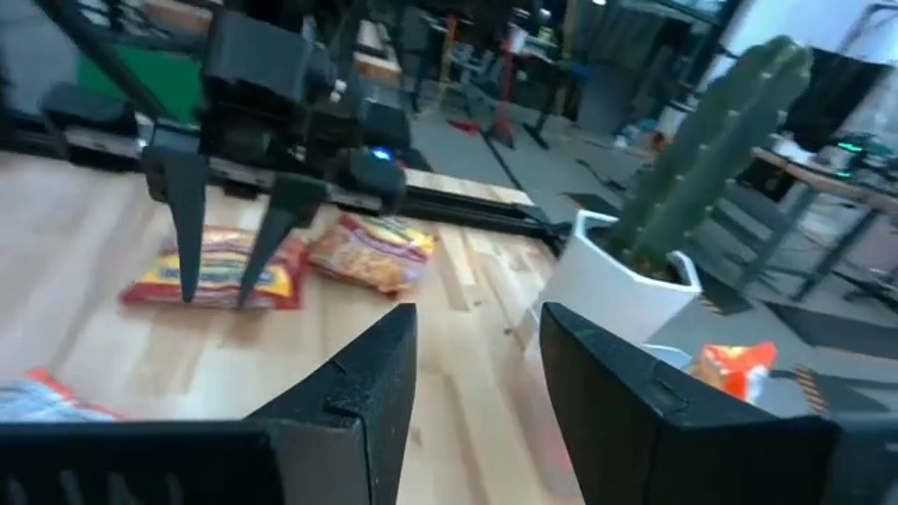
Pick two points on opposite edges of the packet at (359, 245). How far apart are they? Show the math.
True span ≈ 11.5 cm
Edges: (325, 234), (423, 267)
Span in pixels = √((423 - 325)² + (267 - 234)²) = 103 px
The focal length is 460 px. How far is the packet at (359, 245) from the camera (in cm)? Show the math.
Distance = focal length · true span / span in pixels = 460 · 11.5 / 103 = 51.4 cm
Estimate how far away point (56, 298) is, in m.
0.37
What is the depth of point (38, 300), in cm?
36.0
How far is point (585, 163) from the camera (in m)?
4.54
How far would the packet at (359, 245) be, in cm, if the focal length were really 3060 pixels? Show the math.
Distance = focal length · true span / span in pixels = 3060 · 11.5 / 103 = 341.7 cm
